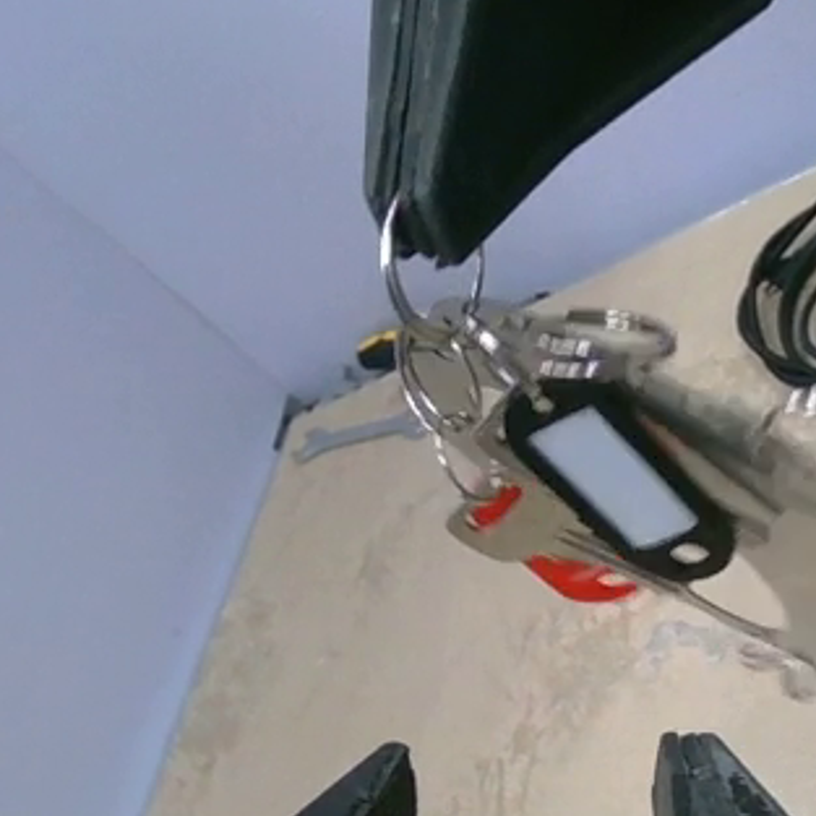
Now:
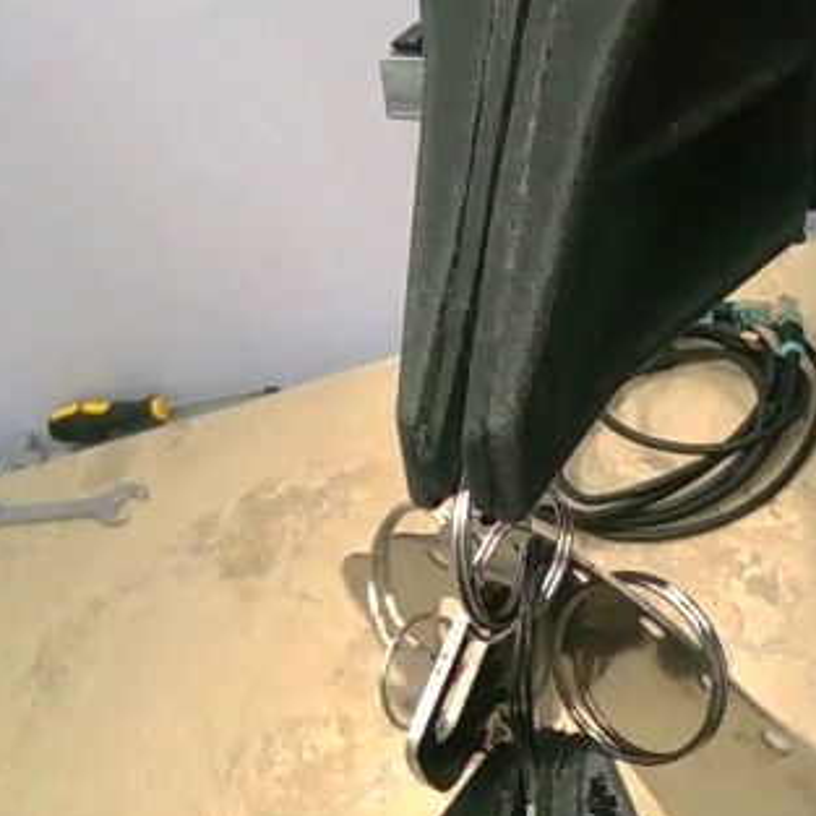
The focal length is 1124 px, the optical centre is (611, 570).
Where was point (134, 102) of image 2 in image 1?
hidden
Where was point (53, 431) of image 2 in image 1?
[362, 361]
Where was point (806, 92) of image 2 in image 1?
moved
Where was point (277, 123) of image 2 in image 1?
hidden
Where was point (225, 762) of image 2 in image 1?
[521, 636]
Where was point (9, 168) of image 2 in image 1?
[292, 128]
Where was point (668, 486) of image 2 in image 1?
out of view
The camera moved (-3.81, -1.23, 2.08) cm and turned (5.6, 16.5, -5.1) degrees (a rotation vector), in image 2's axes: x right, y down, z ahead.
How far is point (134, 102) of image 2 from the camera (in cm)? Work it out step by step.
Same point in image 1: hidden, so can't triangulate
Estimated depth ≈ 69.4 cm
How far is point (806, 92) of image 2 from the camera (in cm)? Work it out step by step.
Same point in image 1: it moved, so can't triangulate
Estimated depth ≈ 15.0 cm
